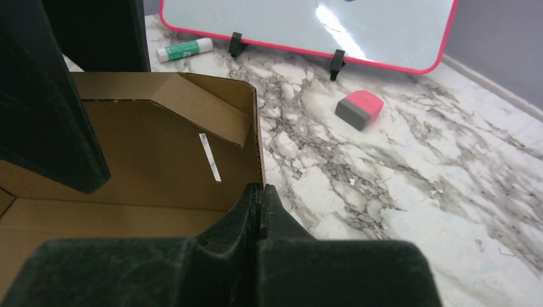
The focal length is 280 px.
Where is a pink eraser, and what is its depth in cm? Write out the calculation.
Location: (358, 108)
Opposite edges: (344, 97), (376, 118)
Size in pixels = √((376 − 344)² + (118 − 97)²) = 38 px
Real size ≈ 4.6 cm
Distance from the camera = focal length × real size ÷ size in pixels = 280 × 4.6 ÷ 38 = 33.9 cm
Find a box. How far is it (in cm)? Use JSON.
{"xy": [194, 113], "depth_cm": 11.5}
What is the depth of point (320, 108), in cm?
36.5
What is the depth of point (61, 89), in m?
0.081
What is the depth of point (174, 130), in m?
0.153
